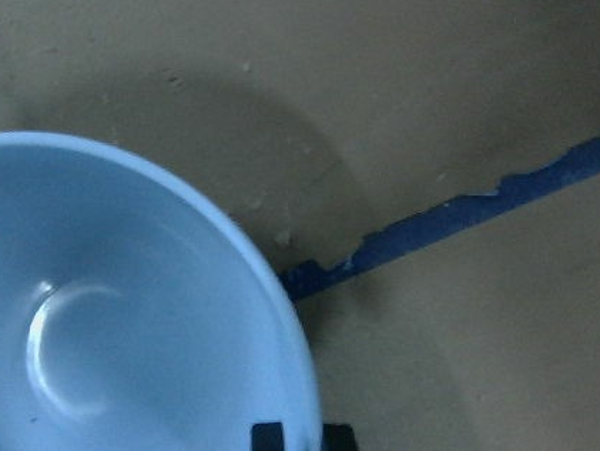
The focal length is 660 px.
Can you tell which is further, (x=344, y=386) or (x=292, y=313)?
(x=344, y=386)

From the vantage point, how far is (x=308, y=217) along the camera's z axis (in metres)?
0.198

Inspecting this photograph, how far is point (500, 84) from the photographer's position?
0.629ft

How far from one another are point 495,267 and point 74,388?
131 millimetres

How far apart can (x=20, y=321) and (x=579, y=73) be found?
0.580 feet

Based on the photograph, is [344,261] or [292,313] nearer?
[292,313]

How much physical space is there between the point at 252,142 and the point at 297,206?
0.076ft

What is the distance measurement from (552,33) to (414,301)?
0.086 m

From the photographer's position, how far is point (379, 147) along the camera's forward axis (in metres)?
0.195

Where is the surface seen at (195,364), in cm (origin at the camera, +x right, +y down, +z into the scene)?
(-3.0, 4.1, 19.2)

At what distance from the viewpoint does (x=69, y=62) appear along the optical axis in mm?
192

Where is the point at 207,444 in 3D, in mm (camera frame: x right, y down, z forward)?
(-27, 65, 194)

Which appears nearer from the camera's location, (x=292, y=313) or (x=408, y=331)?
(x=292, y=313)

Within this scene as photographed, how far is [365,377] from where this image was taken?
206 mm

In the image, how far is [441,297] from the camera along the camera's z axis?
7.92 inches

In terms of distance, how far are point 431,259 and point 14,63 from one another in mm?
138

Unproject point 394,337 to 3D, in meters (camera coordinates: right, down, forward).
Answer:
(0.029, 0.034, 0.203)

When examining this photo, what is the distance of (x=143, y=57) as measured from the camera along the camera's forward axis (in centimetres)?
19.2

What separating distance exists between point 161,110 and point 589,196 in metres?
0.127

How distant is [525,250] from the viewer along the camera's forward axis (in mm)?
199

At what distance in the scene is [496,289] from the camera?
0.658 ft
